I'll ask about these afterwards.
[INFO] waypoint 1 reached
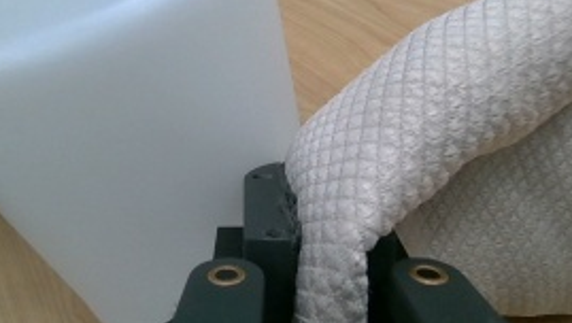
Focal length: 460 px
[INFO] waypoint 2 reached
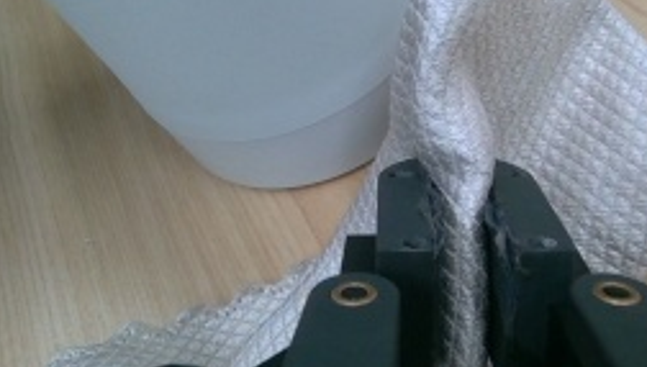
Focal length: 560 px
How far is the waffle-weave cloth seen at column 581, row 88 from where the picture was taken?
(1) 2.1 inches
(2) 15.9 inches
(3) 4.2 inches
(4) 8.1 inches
3
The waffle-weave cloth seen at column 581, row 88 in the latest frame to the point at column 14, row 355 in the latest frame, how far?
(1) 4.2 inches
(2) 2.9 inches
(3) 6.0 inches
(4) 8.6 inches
3
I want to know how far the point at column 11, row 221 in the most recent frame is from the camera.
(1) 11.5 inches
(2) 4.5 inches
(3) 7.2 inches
3
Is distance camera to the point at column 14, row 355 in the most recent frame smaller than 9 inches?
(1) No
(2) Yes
2
